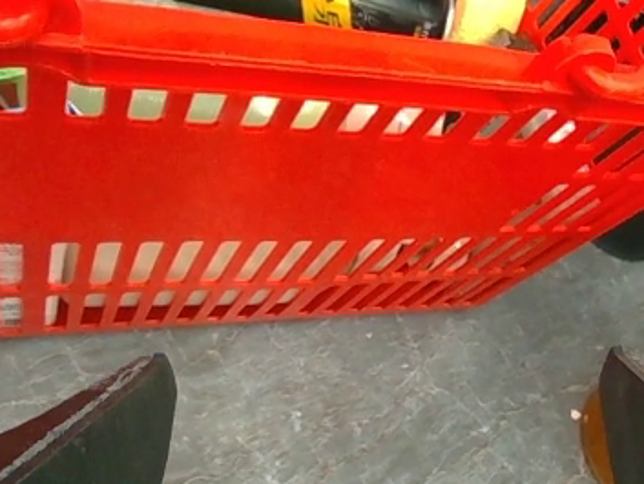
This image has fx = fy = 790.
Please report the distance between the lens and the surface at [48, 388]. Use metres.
I'd say 0.363 metres.
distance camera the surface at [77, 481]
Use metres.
That's 0.105 metres.
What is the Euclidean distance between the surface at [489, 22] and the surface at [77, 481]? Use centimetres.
I'd say 38.1 centimetres.
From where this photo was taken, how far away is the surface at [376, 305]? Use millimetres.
It's about 417 millimetres away.
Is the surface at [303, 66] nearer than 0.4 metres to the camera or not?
yes
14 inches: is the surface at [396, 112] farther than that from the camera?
no
